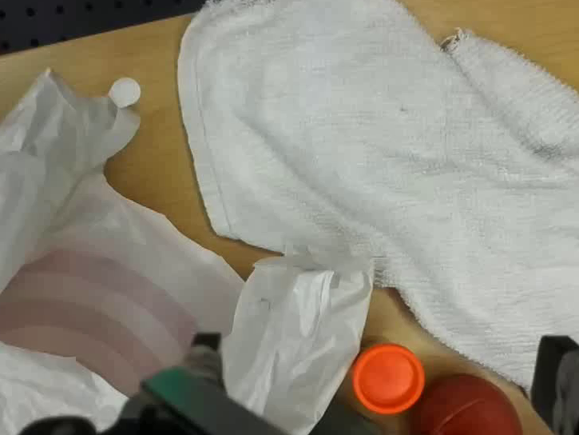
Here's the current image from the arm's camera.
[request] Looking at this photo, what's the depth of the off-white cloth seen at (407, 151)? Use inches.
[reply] 17.6 in
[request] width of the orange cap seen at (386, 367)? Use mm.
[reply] 52 mm
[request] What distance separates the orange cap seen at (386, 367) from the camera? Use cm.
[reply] 43.6 cm
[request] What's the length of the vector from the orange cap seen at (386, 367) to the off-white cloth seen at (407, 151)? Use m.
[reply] 0.164 m
